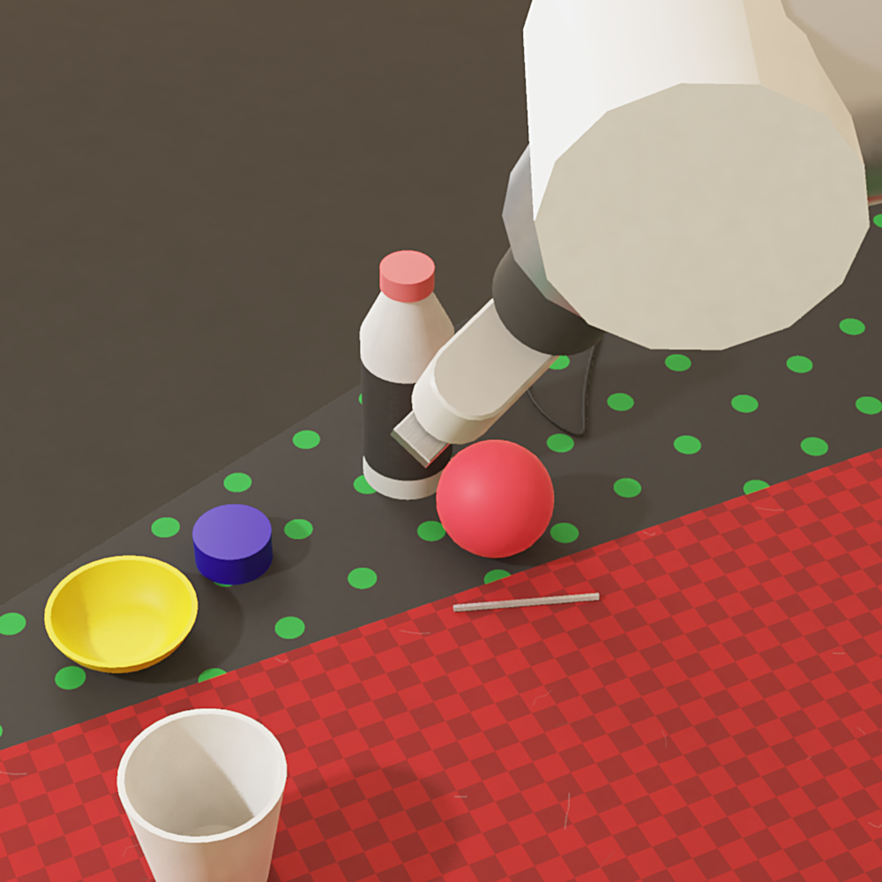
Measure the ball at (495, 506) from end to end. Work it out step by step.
Actual span ≈ 6.5 cm
Opposite edges: (495, 440), (495, 556)
Span in pixels = 556 - 440 = 116 px
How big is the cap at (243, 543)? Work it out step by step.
Actual span ≈ 4.3 cm
Opposite edges: (194, 547), (271, 541)
Span in pixels = √((271 - 194)² + (547 - 541)²) = 77 px
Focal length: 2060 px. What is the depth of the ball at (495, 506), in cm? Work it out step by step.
Depth = focal length × actual span / span in pixels = 2060 × 6.5 / 116 = 115.4 cm
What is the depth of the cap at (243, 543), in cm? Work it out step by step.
Depth = focal length × actual span / span in pixels = 2060 × 4.3 / 77 = 115.0 cm
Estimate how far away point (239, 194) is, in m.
3.012
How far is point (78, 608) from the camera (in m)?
1.140
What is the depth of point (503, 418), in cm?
127.5
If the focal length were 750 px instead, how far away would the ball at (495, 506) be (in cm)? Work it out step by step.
Depth = focal length × actual span / span in pixels = 750 × 6.5 / 116 = 42.0 cm
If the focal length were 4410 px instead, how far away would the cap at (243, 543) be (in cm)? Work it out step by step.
Depth = focal length × actual span / span in pixels = 4410 × 4.3 / 77 = 246.3 cm
